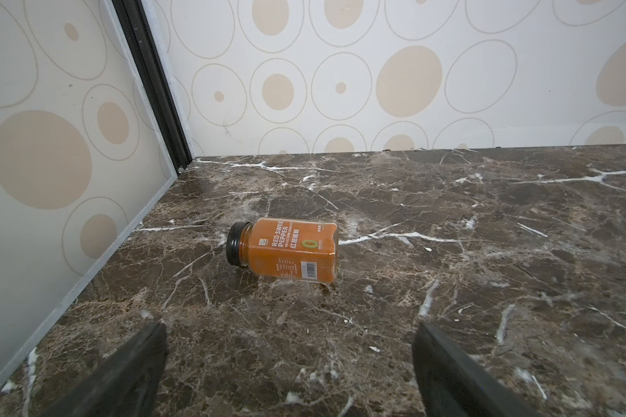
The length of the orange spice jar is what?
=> Probably 0.107 m.
